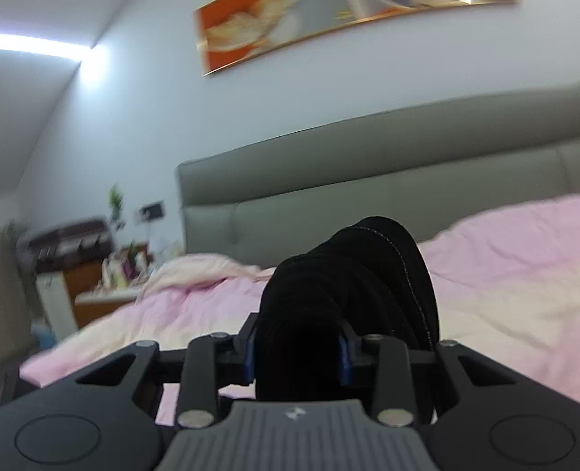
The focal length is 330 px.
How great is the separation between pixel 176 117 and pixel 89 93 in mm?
916

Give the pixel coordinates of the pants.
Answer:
(347,280)

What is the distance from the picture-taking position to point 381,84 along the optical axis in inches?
47.99

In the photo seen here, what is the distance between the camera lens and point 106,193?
1917 mm

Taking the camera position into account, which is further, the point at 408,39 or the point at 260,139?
the point at 260,139

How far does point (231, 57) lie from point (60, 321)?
181.8 centimetres

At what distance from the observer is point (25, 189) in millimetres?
2449

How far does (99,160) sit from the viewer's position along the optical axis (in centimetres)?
190.7

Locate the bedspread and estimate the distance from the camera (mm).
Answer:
(551, 275), 485 mm

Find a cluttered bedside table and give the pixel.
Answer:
(101, 293)

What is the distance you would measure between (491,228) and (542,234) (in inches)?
5.54

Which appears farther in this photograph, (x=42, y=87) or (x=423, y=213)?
(x=42, y=87)

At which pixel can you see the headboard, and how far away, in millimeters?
(392, 175), 1124 millimeters

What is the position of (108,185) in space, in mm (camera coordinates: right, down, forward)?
(-1154, -319, 1901)

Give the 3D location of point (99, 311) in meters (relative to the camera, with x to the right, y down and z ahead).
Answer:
(-1.005, 0.397, 1.541)

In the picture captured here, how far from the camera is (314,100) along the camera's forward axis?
1.33 m

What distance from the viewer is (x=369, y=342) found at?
3.70 inches

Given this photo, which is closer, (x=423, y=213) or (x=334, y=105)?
(x=423, y=213)

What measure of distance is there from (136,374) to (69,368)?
72.1 cm

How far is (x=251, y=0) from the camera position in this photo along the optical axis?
133.9cm

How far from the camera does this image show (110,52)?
1.75 meters
